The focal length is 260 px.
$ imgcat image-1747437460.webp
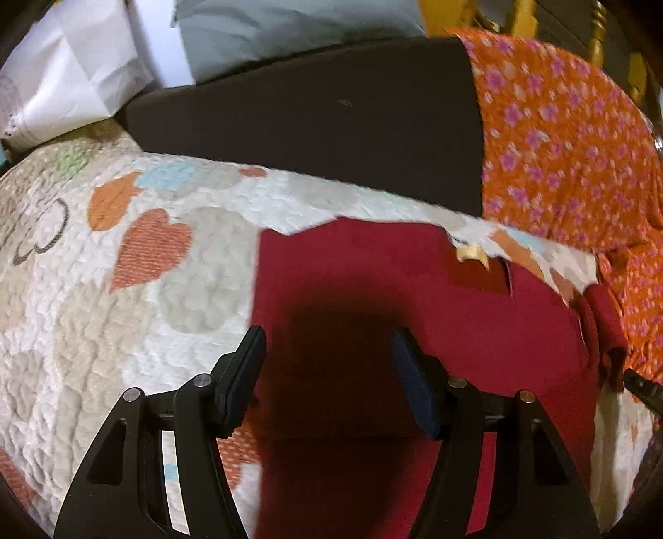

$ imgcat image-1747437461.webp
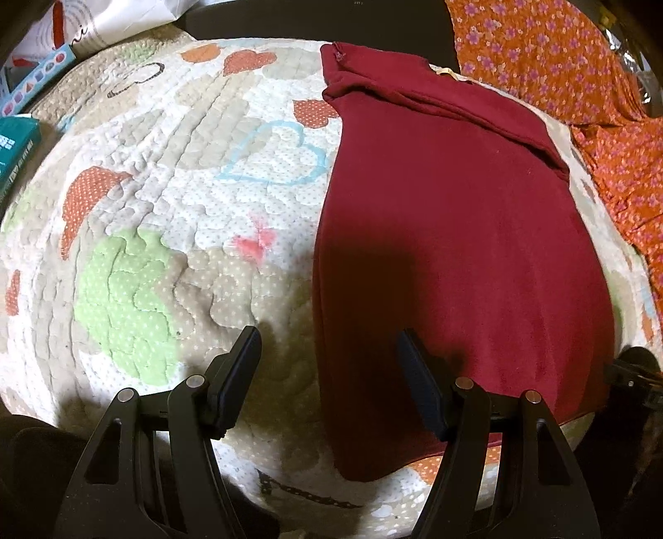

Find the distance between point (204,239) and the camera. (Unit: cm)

14.8

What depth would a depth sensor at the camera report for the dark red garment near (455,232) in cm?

16.5

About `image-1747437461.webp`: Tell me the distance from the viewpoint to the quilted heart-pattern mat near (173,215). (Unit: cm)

15.3

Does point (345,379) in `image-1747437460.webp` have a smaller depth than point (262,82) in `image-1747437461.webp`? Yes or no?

yes

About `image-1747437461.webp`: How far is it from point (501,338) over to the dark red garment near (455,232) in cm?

8.1

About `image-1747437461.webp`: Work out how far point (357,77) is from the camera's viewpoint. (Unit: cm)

21.6

